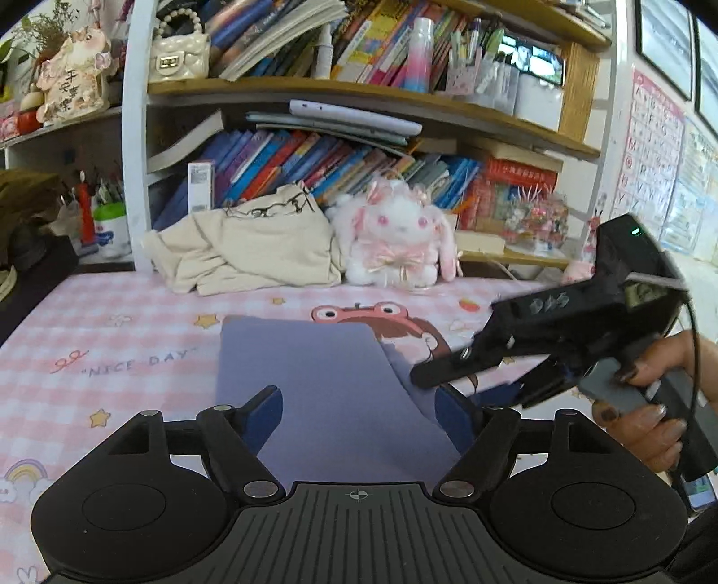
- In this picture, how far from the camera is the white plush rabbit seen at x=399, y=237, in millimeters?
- 509 mm.
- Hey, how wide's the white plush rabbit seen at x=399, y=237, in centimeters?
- About 18.8 cm, judging by the image.
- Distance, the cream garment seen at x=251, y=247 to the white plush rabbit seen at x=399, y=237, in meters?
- Roughly 0.235 m in a straight line.
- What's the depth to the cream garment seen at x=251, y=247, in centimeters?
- It's about 51.4 cm away.
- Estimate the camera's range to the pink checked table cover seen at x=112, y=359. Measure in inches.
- 12.6 in, roughly.
